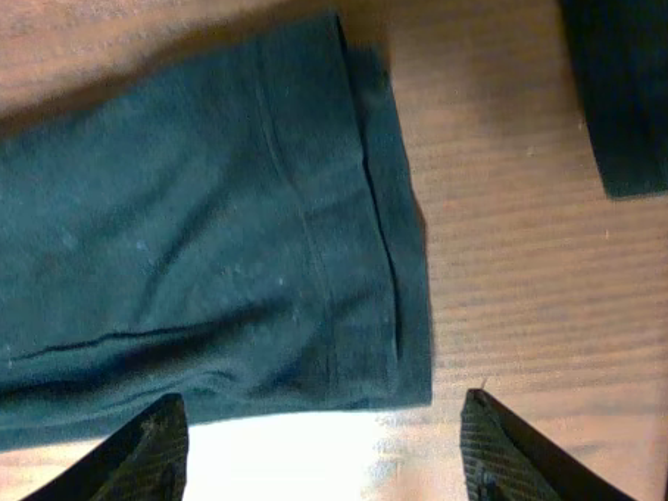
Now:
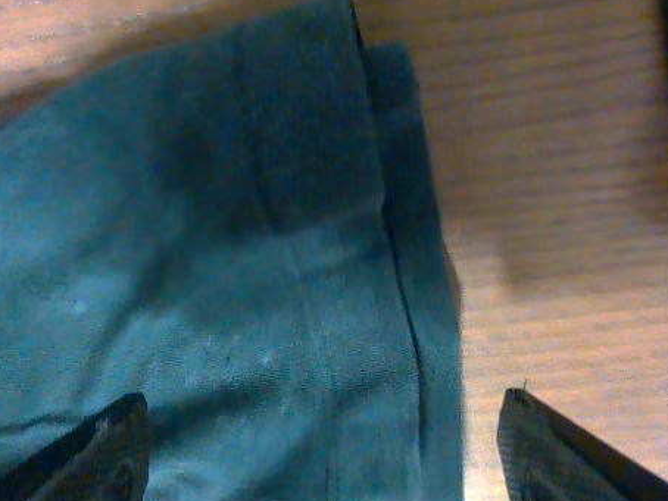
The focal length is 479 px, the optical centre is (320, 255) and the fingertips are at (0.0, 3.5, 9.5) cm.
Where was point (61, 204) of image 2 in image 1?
[132, 166]
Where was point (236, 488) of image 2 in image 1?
[261, 379]
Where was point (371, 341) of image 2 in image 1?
[358, 264]
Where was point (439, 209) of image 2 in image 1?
[409, 166]
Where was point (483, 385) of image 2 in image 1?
[445, 302]
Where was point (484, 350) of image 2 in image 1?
[446, 273]
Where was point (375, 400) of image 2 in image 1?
[362, 307]
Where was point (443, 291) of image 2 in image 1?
[412, 226]
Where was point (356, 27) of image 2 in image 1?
[341, 37]
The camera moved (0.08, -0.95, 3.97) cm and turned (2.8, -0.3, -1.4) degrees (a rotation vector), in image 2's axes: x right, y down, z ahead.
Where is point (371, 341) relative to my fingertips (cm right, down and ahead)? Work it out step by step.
In image 1: (358, 264)
Lens distortion: small
Without the rotation = (358, 264) rotated by (-2.8, 0.3, 1.4) degrees = (360, 288)
Shift in y = 288 - 341 = -53 px
Pixels from centre = 288 - 255 = 33 px
Depth = (focal length * move down - pixels from centre * move ahead) / shift = (479 * (-0.95) - 33 * 3.97) / (-53) = (-455.05 - 131.01) / (-53) = -586.06 / (-53) = 11.1 cm
Right of the camera = (x - centre x) * depth / focal length = (371 - 320) * 11.1 / 479 = 1.2 cm
Down from the camera = (y - centre y) * depth / focal length = (341 - 255) * 11.1 / 479 = 2.0 cm
From the fingertips = (right, down, depth) - fingertips = (1.2, 2.0, 11.1) - (0.0, 3.5, 9.5) = (1.2, -1.5, 1.6) cm
Would closing now pinch that exact spot? no
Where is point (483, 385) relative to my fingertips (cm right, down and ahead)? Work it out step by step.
In image 1: (445, 302)
Lens distortion: small
Without the rotation = (445, 302) rotated by (-2.8, 0.3, 1.4) degrees = (447, 329)
Shift in y = 329 - 385 = -56 px
Pixels from centre = 329 - 255 = 74 px
Depth = (focal length * move down - pixels from centre * move ahead) / shift = (479 * (-0.95) - 74 * 3.97) / (-56) = (-455.05 - 293.78) / (-56) = -748.83 / (-56) = 13.4 cm
Right of the camera = (x - centre x) * depth / focal length = (483 - 320) * 13.4 / 479 = 4.6 cm
Down from the camera = (y - centre y) * depth / focal length = (385 - 255) * 13.4 / 479 = 3.6 cm
From the fingertips = (right, down, depth) - fingertips = (4.6, 3.6, 13.4) - (0.0, 3.5, 9.5) = (4.6, 0.1, 3.9) cm
Would closing now pinch that exact spot? no
